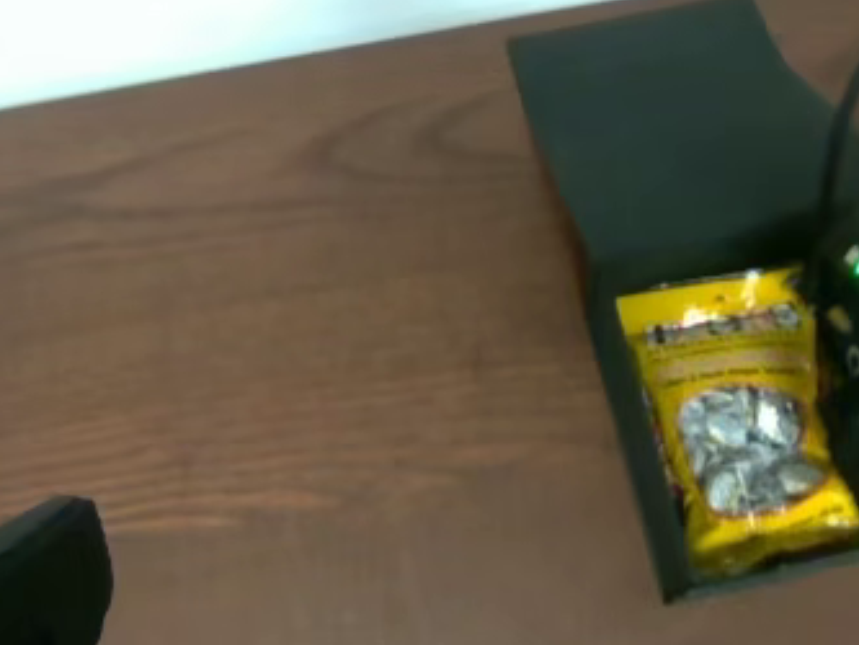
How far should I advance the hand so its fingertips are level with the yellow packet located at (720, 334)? About 32.5 cm
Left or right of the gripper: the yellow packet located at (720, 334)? Right
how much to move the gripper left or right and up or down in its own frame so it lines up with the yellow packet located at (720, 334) Right 13.1 cm, down 17.5 cm
